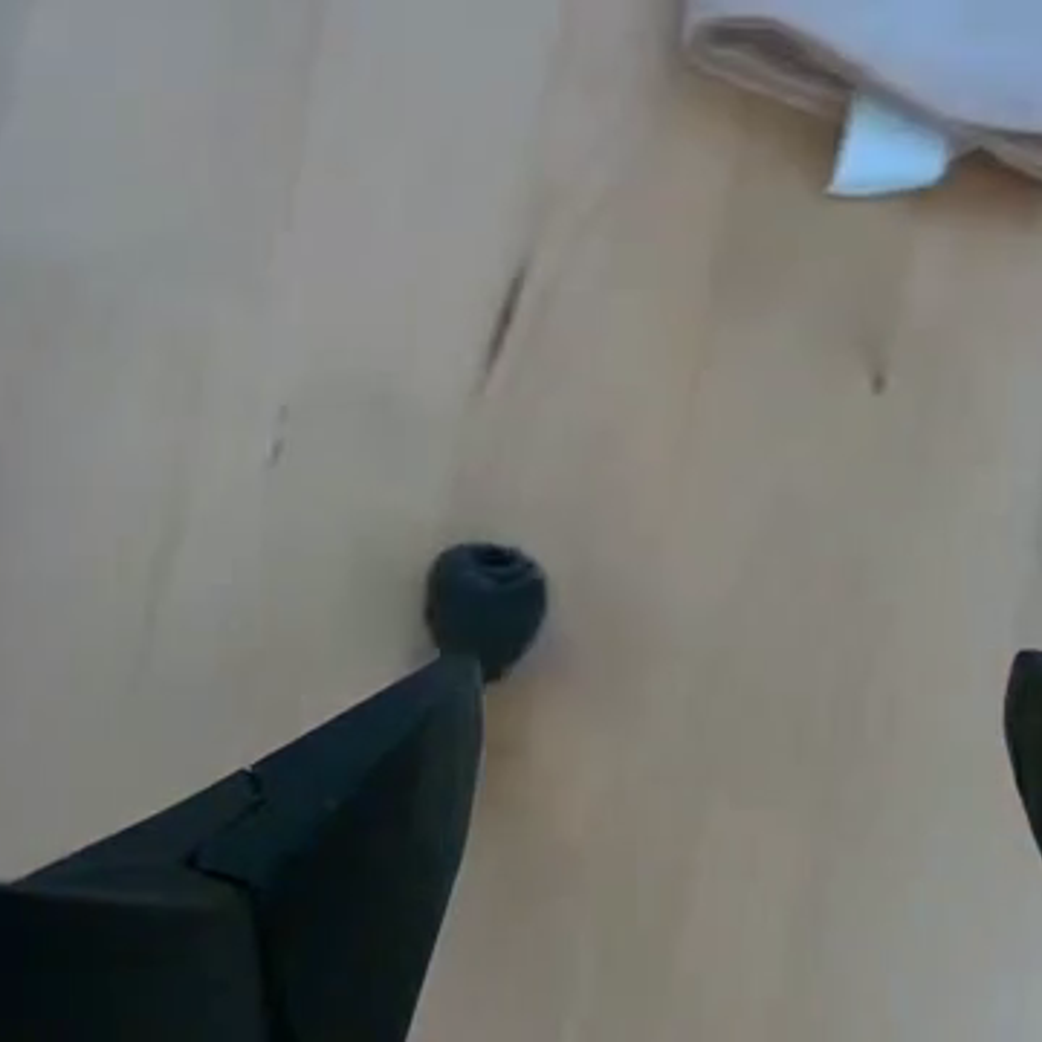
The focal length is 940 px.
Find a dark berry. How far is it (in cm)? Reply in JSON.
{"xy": [481, 597], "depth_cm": 18.0}
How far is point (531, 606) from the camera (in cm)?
18.5
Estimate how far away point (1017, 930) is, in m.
0.235
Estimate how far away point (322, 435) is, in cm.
18.6
